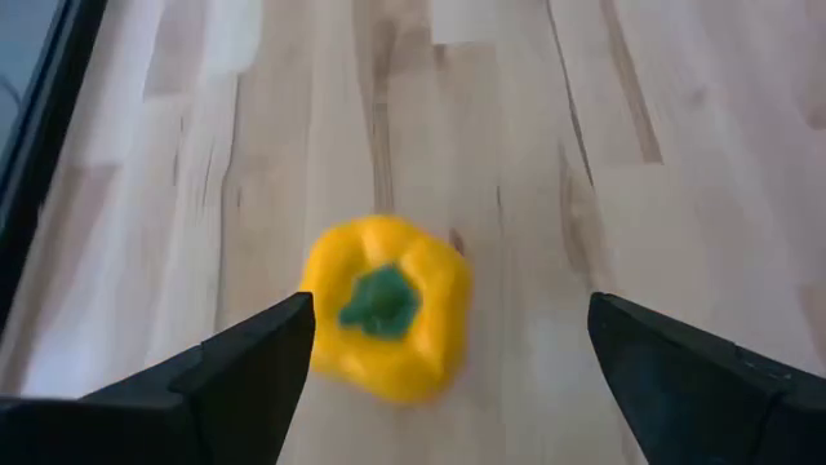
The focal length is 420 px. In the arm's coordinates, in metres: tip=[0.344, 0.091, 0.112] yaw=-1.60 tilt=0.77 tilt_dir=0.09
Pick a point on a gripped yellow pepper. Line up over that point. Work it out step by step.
Gripped yellow pepper: pixel (389, 278)
Where the gripper would land: (461, 344)
Offset right in the picture ≈ -0.027 m
Offset up in the picture ≈ 0.024 m
Picture right, in the arm's axes = (cos(yaw), sin(yaw)) = (cos(-1.60), sin(-1.60)) = (-0.029, -1.000)
Picture up, in the arm's axes = (-sin(yaw), cos(yaw)) = (1.000, -0.029)
Move = offset right × picture right + offset up × picture up = -0.027 × (-0.029, -1.000) + 0.024 × (1.000, -0.029) = (0.025, 0.026) m
Target = tip + move = (0.344, 0.091) + (0.025, 0.026) = (0.369, 0.117) m
Length of the move = √(0.025² + 0.026²) = 0.036 m
Lined up before the move (within 0.02 m)? 0.036 ≥ 0.02, so no
